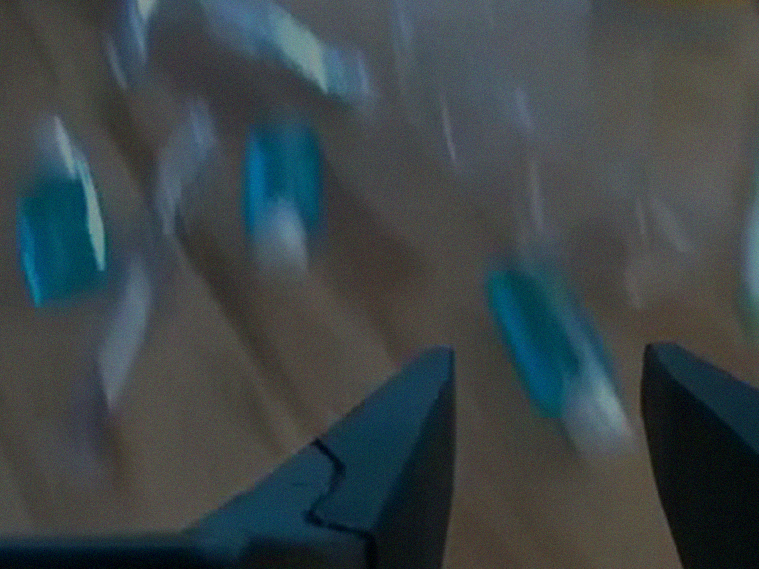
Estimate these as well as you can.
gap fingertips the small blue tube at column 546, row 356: 7.4 inches
